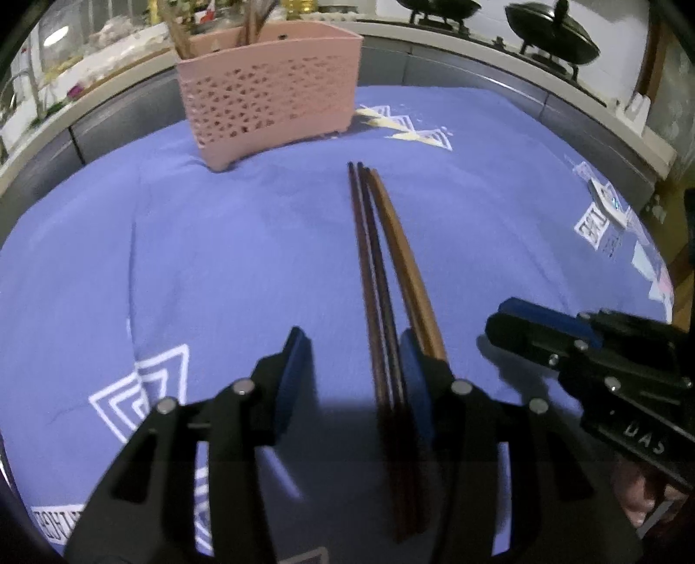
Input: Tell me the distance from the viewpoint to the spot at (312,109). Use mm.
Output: It's 209 mm away.
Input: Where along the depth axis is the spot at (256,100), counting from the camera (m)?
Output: Maybe 0.169 m.
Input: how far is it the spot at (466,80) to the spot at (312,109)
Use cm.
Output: Estimated: 53.8 cm.
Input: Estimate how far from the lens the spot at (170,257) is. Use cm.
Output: Looks like 14.5 cm.
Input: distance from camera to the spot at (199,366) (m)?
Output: The camera is 0.112 m from the spot at (199,366).
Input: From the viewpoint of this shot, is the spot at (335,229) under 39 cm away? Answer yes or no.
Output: yes
